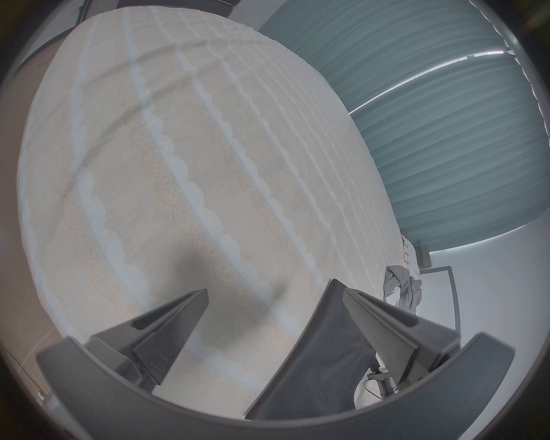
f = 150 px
The spot at pixel column 315, row 248 or the spot at pixel column 195, row 127, farther from camera?
The spot at pixel column 315, row 248
How far is the spot at pixel column 226, row 169 from where the picture was taken, in centimeters? A rough figure will do.
15 cm
Calculate the distance from the spot at pixel column 226, row 169 to the spot at pixel column 195, row 127. Report lengths in centimeters. A rough figure will do.
6 cm
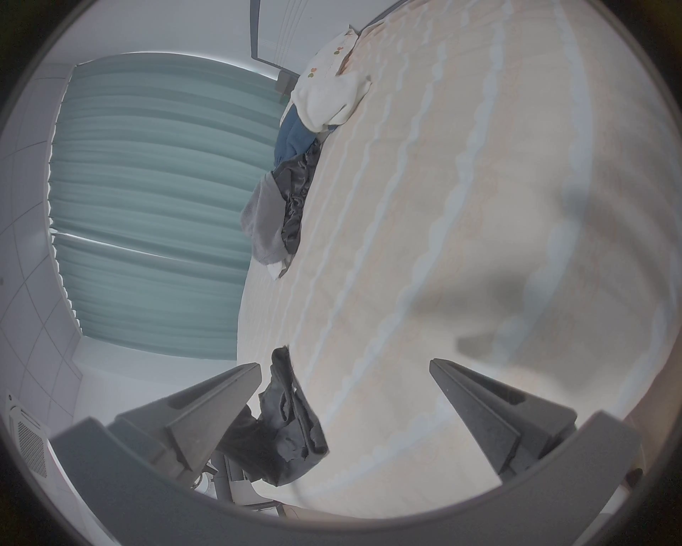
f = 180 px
The spot at pixel column 455, row 245 or the spot at pixel column 319, row 435, farther from camera?
The spot at pixel column 319, row 435
How far is the spot at pixel column 449, row 323 from where the picture was taken, in centimeters? A rough figure will do.
11 cm
Calculate the distance from the spot at pixel column 384, row 149 to the spot at pixel column 449, row 323. Report lengths in centimeters. A rough figure will do.
20 cm
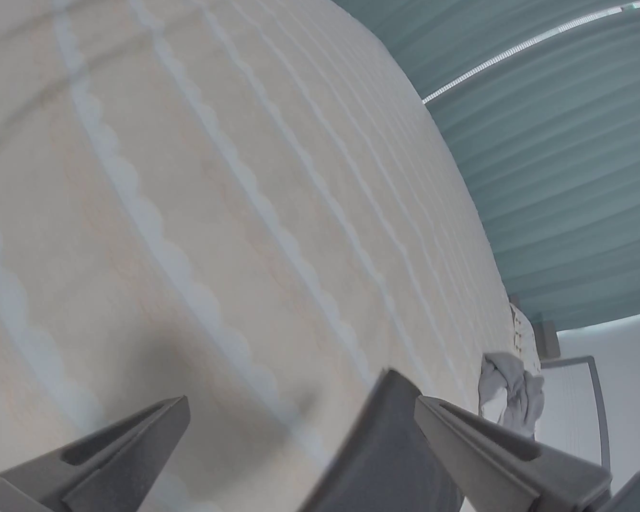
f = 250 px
The spot at pixel column 87, row 320 or the spot at pixel column 338, row 207, farther from camera?
The spot at pixel column 338, row 207
How far is the spot at pixel column 373, row 428 from where the picture was taken, in centimeters? A rough figure will do.
16 cm
Calculate the distance from the spot at pixel column 338, row 207 to the spot at pixel column 87, row 320. Report lengths in centimeters. A rough figure will do.
21 cm
